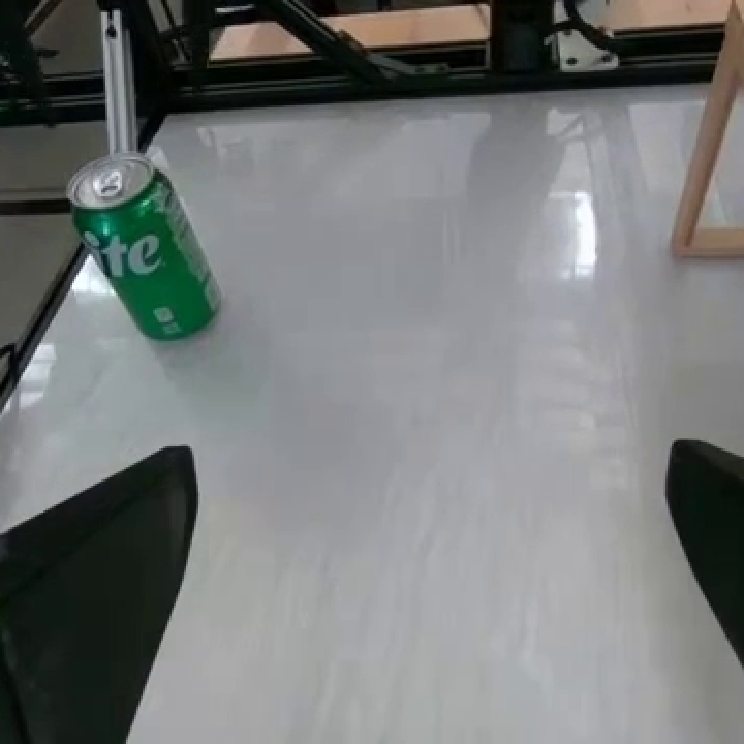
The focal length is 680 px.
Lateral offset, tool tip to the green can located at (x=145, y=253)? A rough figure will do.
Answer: Left: 6 in.
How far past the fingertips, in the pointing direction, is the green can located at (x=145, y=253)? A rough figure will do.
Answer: Approximately 13 in.
